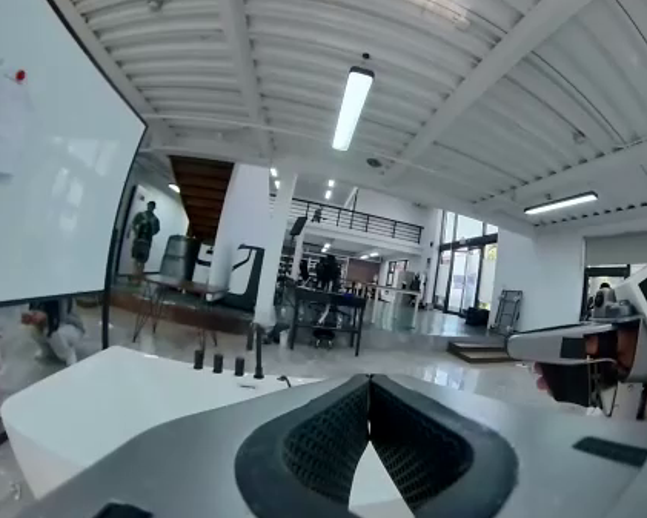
How much distance separates the camera from the spot at pixel column 520, row 191? In metres, please. Leave out the unit.
2.75
I want to know how far the spot at pixel column 325, row 134 is from the camera. In metres, please. Leave out the unit.
2.91
Is the spot at pixel column 444, row 286 nearer the camera than the spot at pixel column 321, row 116, or is it the reverse?
spot at pixel column 321, row 116
Depth to the spot at pixel column 566, row 397, please. In metres, please. Leave out the unit.
0.14
If I'm looking through this camera, how far away is the spot at pixel column 266, row 360? In metres, please. Leave out the unit.
2.66
